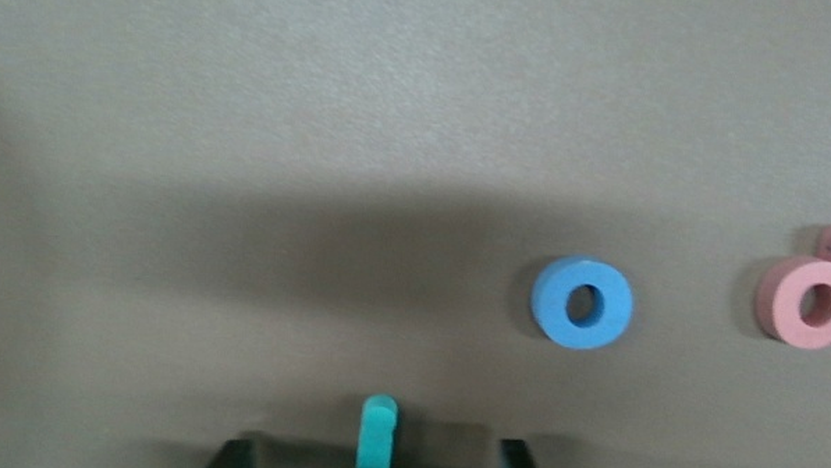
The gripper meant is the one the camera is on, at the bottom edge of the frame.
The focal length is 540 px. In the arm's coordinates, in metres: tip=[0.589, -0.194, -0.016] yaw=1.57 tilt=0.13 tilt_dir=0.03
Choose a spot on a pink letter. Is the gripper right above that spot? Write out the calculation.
Pink letter: pixel (809, 307)
Spot straight below the gripper: (375, 460)
Gap right in the picture ~ 0.124 m
Gap up in the picture ~ 0.047 m
Picture right, in the arm's axes = (cos(yaw), sin(yaw)) = (cos(1.57), sin(1.57)) = (0.001, 1.000)
Picture up, in the arm's axes = (-sin(yaw), cos(yaw)) = (-1.000, 0.001)
Move = gap right * picture right + gap up * picture up = 0.124 * (0.001, 1.000) + 0.047 * (-1.000, 0.001) = (-0.047, 0.124) m
New position = tip + move = (0.589, -0.194) + (-0.047, 0.124) = (0.542, -0.070) m
Length of the move = sqrt((-0.047)**2 + 0.124**2) = 0.133 m
Lined up (within 0.02 m)? 0.133 >= 0.02, so no
